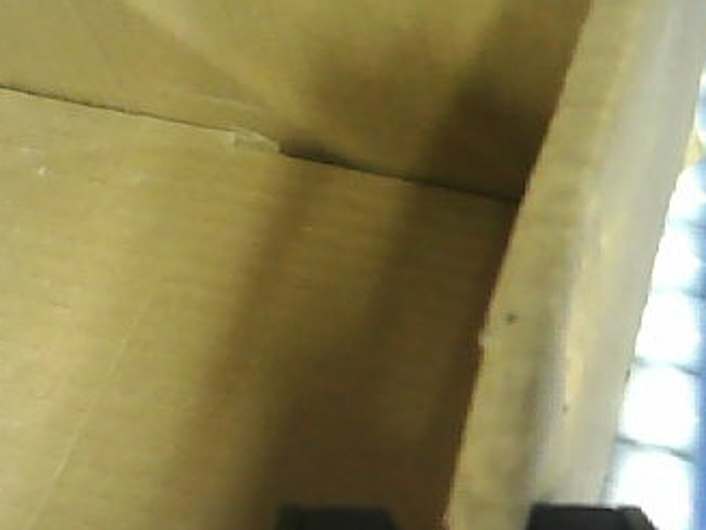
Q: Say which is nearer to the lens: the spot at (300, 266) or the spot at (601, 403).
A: the spot at (601, 403)
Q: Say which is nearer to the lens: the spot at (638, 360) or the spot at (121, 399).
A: the spot at (121, 399)
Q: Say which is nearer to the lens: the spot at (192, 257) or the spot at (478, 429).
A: the spot at (478, 429)
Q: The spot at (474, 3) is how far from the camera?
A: 27.1 cm
